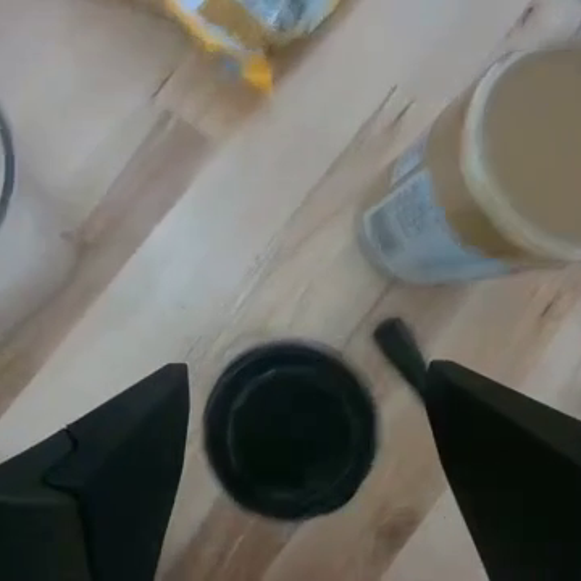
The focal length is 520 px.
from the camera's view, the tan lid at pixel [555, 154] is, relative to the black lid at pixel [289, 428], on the right.
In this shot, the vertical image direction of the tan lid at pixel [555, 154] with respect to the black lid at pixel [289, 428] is up.
